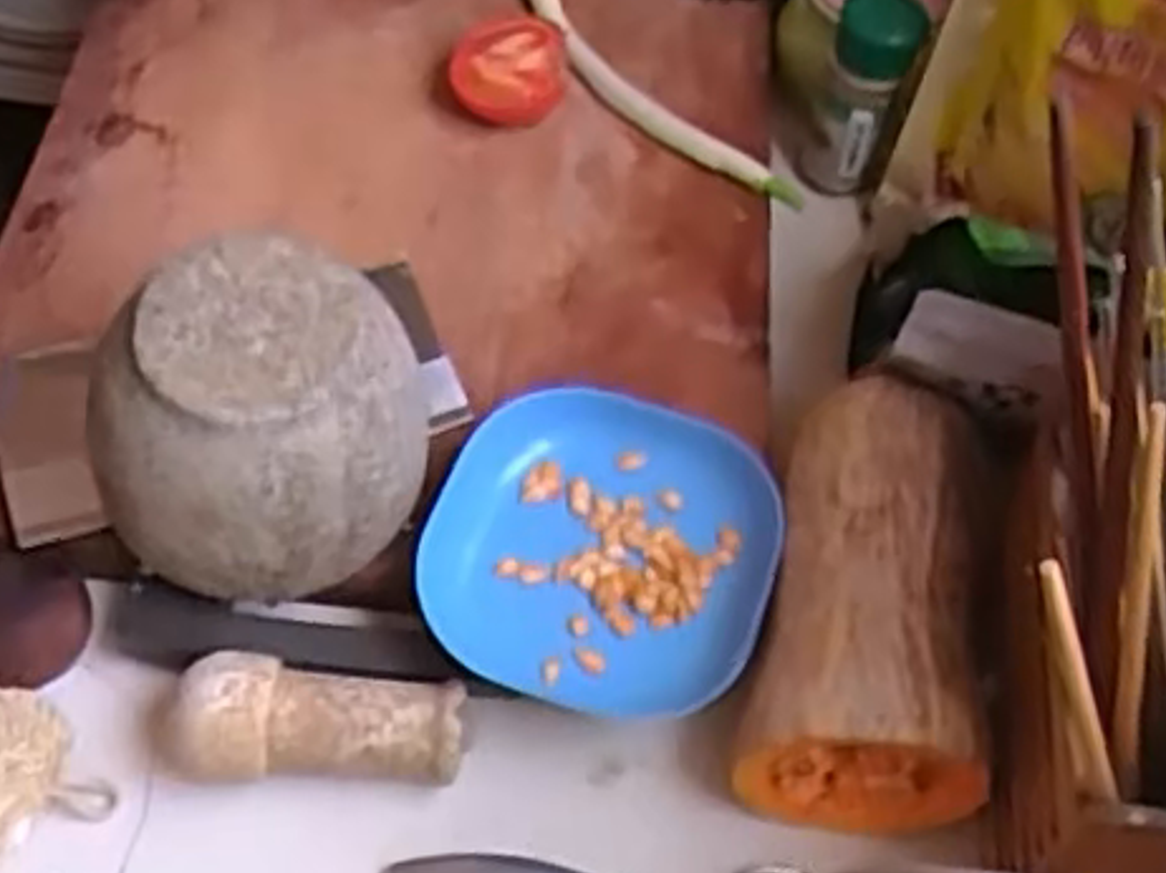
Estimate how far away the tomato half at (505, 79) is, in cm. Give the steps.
Endpoints: (443, 70), (568, 70)
Physical span ~ 6.0 cm
Span in the image = 568 - 443 = 125 px
Focal length ~ 1450 px
Distance = focal length * physical span / span in the image = 1450 * 6.0 / 125 = 69.6 cm
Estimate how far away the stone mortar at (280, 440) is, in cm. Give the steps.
Endpoints: (257, 231), (257, 602)
Physical span ~ 13.8 cm
Span in the image = 602 - 231 = 371 px
Distance = focal length * physical span / span in the image = 1450 * 13.8 / 371 = 53.9 cm
